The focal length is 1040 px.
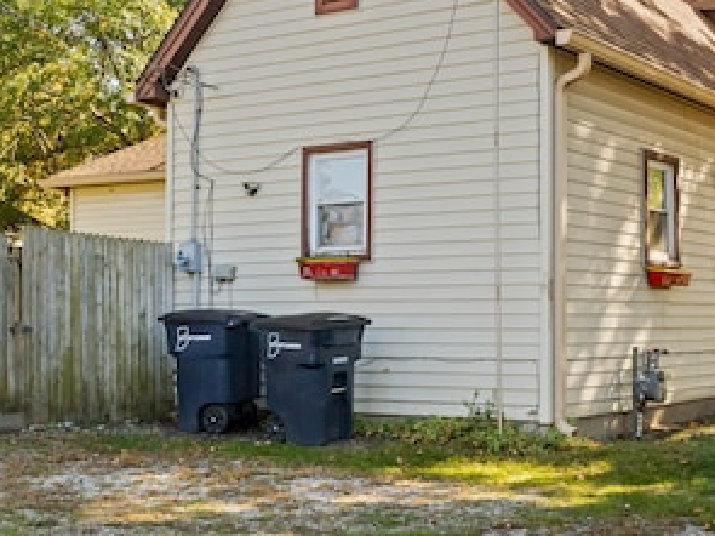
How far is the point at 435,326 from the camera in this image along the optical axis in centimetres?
1057

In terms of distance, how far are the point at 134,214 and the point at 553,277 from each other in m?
10.8

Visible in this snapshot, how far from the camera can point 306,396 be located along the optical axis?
33.6 ft

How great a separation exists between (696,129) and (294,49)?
186 inches

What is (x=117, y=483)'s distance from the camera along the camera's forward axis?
8.43 meters

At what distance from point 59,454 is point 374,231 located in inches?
147

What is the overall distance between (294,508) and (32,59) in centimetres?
1574

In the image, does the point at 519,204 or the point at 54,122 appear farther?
the point at 54,122

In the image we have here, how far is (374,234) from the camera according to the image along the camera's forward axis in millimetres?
11104

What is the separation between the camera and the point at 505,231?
1004 centimetres

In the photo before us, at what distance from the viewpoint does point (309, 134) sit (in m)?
11.8

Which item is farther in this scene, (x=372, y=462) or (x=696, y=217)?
(x=696, y=217)

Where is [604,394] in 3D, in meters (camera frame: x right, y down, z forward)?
(2.49, 1.28, 10.27)

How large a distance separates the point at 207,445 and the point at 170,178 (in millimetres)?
3894

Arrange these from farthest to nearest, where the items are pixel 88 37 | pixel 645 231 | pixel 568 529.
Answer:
pixel 88 37
pixel 645 231
pixel 568 529

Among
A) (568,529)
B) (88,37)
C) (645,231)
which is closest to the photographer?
(568,529)

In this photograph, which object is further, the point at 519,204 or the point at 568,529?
the point at 519,204

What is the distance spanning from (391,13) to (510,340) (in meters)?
3.78

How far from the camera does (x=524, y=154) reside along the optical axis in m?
9.92

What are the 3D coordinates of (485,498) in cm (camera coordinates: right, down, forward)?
(95, 169, 758)

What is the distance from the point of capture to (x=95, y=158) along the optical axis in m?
22.1

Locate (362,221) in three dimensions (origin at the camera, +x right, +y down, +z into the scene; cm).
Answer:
(7, -50, 1131)

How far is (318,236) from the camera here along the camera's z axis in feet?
38.3
